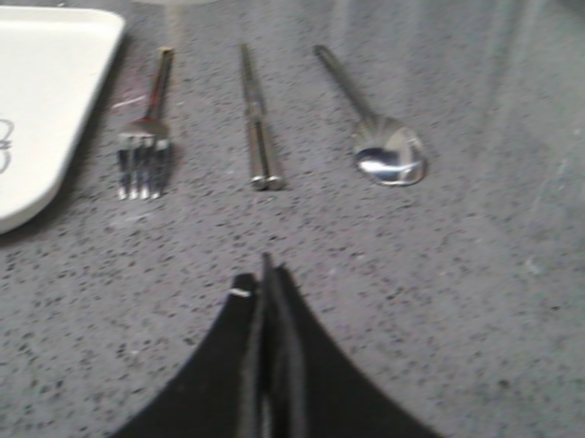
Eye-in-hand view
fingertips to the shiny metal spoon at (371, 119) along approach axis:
18.4 cm
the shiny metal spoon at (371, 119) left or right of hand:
Right
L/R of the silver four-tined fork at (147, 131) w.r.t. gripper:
Left
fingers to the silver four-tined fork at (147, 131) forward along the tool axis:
14.9 cm
